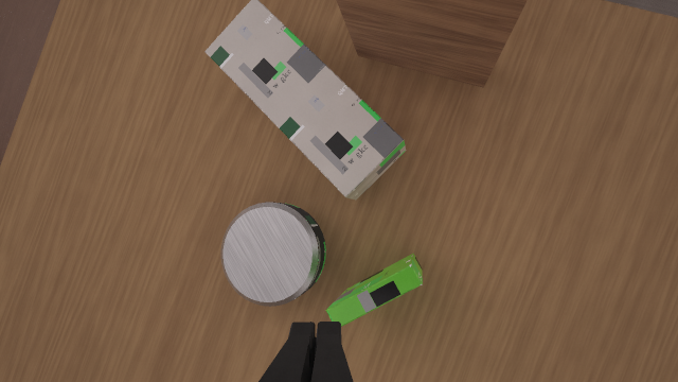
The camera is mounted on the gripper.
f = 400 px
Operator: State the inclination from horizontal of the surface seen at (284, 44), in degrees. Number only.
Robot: 0
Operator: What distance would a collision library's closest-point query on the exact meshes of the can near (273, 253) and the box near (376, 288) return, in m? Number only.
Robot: 0.026
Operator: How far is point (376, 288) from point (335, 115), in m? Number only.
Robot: 0.131
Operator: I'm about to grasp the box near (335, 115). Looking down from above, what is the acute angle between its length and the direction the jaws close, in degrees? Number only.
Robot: 47
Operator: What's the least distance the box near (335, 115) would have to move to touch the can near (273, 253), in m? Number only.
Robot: 0.038
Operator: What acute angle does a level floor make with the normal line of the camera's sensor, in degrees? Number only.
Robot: 78
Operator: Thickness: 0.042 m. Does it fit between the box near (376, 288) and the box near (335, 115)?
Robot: yes
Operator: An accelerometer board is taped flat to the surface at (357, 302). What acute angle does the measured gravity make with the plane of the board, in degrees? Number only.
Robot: 89
